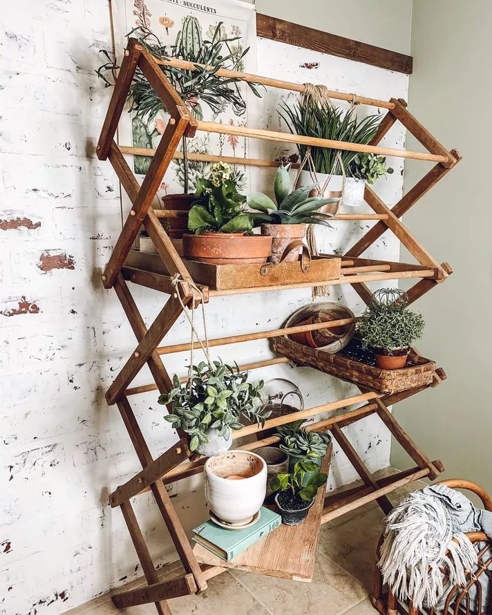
the white ceramic pot at (235, 485) est. width	15 centimetres.
real length of the teal hardcover book	21 centimetres.
estimated depth of the teal hardcover book	176 centimetres.
longest extent of the terracotta pot at (226, 248)	20 centimetres.
